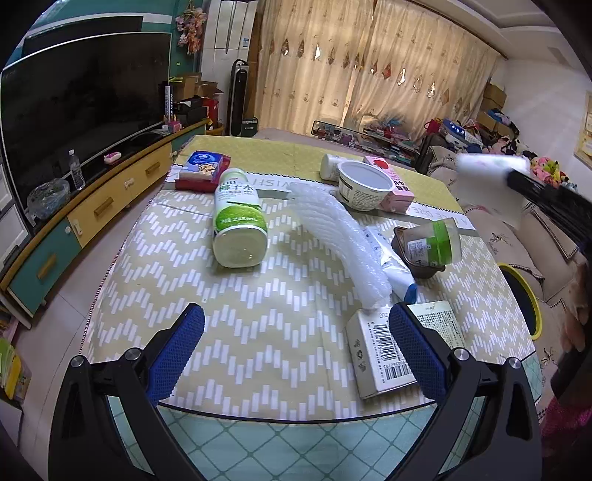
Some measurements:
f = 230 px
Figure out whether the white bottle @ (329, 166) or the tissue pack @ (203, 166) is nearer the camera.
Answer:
tissue pack
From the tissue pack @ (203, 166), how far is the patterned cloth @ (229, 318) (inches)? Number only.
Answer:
9.0
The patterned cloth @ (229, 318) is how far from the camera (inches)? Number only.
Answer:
7.1
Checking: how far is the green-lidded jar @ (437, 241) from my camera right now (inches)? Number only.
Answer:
8.7
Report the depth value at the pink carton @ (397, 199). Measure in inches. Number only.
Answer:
13.2
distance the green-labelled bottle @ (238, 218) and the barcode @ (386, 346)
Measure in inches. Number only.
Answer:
6.4
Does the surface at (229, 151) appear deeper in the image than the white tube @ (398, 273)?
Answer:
yes
